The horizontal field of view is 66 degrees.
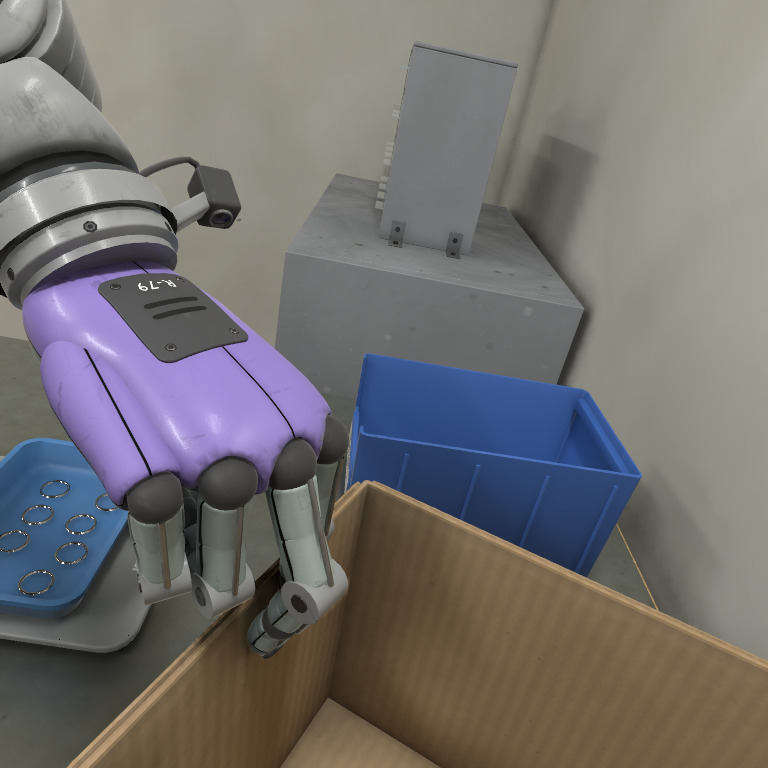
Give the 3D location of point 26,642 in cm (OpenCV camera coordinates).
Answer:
(-23.7, 17.1, 39.4)

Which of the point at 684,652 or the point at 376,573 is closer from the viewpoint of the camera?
the point at 684,652

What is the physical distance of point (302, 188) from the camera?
1709mm

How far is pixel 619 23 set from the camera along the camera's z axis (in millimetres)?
991

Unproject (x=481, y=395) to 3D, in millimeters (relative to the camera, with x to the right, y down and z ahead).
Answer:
(101, 12, 613)

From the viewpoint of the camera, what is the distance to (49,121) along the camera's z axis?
7.38 inches

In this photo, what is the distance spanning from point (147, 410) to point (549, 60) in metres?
1.547

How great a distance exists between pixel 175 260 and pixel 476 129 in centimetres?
82.6

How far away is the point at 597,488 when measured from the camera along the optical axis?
0.488m

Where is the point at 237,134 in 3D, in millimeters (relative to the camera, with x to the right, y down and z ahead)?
(-406, -692, 1647)

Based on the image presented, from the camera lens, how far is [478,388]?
610 mm

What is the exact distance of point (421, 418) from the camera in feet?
2.050

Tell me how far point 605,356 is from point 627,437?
0.144 m

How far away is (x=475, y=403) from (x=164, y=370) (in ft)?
1.542

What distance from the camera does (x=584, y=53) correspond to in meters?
1.154

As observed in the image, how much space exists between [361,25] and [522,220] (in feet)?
2.182

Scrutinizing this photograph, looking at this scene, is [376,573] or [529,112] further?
[529,112]

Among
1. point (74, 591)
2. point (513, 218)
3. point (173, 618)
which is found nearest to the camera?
point (74, 591)

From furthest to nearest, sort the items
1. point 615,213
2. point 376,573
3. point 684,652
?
point 615,213, point 376,573, point 684,652

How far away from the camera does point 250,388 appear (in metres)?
0.183

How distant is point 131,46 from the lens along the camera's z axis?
5.099ft

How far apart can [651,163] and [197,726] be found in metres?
0.814

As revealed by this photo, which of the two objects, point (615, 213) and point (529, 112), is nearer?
point (615, 213)
